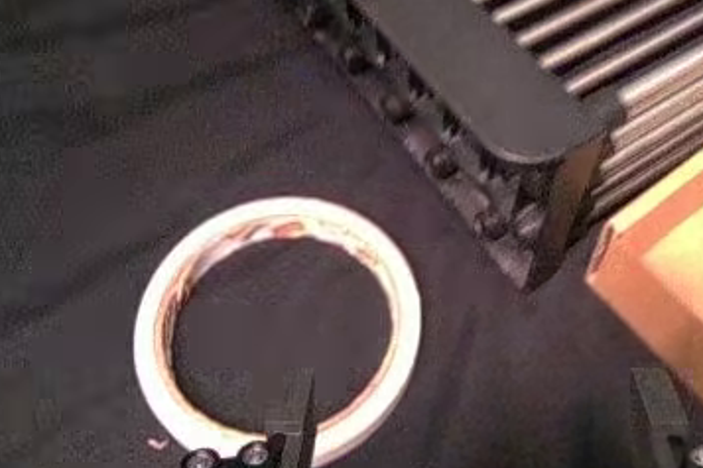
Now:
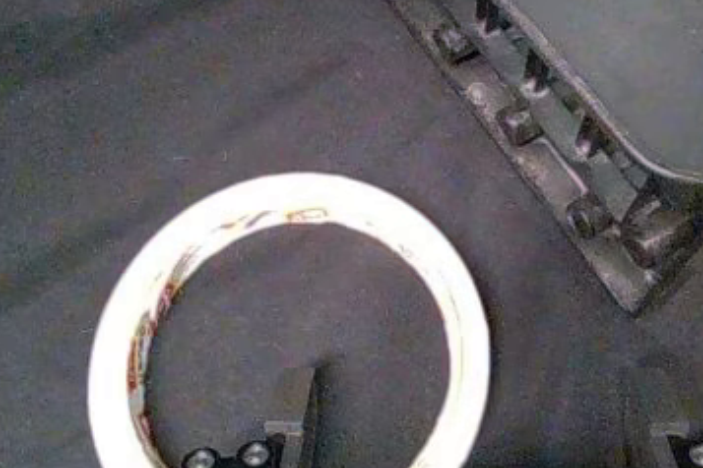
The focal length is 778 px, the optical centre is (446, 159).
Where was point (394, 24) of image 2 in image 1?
[352, 96]
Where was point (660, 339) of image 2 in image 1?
[544, 308]
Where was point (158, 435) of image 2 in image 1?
[183, 382]
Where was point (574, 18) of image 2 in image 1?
[458, 72]
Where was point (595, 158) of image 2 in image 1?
[493, 180]
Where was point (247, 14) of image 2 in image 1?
[242, 91]
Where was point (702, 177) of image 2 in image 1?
[530, 157]
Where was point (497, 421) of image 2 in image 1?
[427, 366]
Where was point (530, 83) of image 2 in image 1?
[447, 132]
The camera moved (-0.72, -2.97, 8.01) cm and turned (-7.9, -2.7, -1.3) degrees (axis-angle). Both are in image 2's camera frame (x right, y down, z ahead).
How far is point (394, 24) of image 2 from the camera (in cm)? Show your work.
In image 1: (352, 96)
Lens distortion: small
With the camera's turn undone = (352, 96) rotated by (7.9, 2.7, 1.3) degrees = (390, -15)
Shift in y = -15 - 24 = -39 px
Pixels from centre = -15 - 159 = -174 px
Depth = (focal length * move down - pixels from centre * move ahead) / shift = (778 * (-2.97) - (-174) * 8.01) / (-39) = (-2310.66 - (-1393.74)) / (-39) = -916.92 / (-39) = 23.5 cm
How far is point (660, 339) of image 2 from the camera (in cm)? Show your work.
In image 1: (544, 308)
Lens distortion: small
With the camera's turn undone = (544, 308) rotated by (7.9, 2.7, 1.3) degrees = (577, 202)
Shift in y = 202 - 339 = -137 px
Pixels from centre = 202 - 159 = 43 px
Depth = (focal length * move down - pixels from centre * move ahead) / shift = (778 * (-2.97) - 43 * 8.01) / (-137) = (-2310.66 - 344.43) / (-137) = -2655.09 / (-137) = 19.4 cm
